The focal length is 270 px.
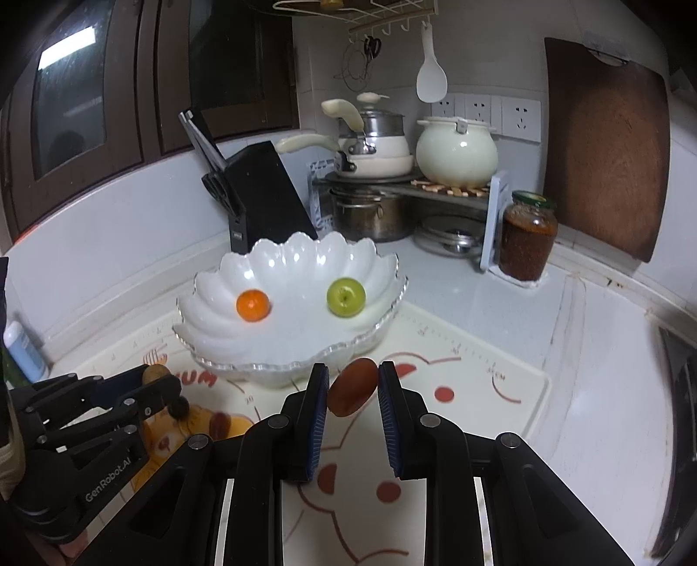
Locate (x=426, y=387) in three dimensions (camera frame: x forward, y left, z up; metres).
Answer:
(0.258, -0.075, -0.089)

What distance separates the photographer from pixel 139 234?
0.384m

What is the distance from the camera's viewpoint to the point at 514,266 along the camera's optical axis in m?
0.400

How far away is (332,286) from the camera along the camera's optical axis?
1.087ft

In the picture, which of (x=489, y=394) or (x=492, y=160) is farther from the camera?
(x=492, y=160)

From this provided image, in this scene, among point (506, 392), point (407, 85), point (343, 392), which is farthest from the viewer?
point (407, 85)

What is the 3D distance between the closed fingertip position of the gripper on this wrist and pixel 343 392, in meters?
0.017

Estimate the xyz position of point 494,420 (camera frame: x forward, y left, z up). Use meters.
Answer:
(0.213, -0.136, -0.116)

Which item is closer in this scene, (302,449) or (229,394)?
(302,449)

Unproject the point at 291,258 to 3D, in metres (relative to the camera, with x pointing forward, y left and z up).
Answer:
(0.421, 0.098, 0.066)

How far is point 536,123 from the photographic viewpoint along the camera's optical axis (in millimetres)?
348

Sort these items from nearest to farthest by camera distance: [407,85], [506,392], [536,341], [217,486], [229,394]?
[217,486] → [506,392] → [229,394] → [536,341] → [407,85]

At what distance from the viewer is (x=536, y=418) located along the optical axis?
0.203 metres

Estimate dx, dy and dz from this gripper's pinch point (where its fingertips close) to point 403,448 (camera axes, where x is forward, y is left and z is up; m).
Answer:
(-0.064, -0.013, -0.005)

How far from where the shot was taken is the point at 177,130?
0.392 m

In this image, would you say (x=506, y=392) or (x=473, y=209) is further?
(x=473, y=209)

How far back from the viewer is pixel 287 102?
1.779 ft

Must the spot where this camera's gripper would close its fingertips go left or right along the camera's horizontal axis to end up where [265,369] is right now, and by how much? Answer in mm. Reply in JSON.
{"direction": "left", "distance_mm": 68}

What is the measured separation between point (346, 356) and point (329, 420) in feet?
0.215

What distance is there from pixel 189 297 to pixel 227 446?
30.5 cm

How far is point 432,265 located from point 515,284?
0.155 metres

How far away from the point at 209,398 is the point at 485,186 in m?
0.550

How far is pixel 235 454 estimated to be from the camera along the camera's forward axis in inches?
2.50

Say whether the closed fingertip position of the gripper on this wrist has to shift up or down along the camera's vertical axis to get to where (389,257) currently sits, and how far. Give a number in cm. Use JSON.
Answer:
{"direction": "up", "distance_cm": 9.2}

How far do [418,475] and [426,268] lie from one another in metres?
0.426

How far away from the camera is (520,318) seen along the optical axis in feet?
1.093

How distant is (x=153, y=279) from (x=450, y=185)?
0.592 meters
